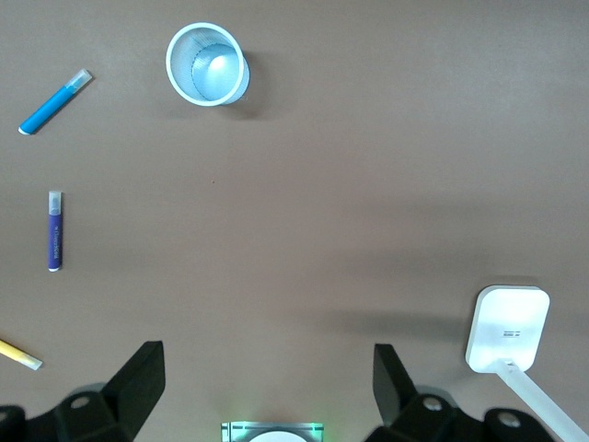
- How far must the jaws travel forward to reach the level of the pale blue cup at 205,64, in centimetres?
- The pale blue cup at 205,64 is 35.4 centimetres ahead.
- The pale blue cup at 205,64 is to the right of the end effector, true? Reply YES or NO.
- NO.
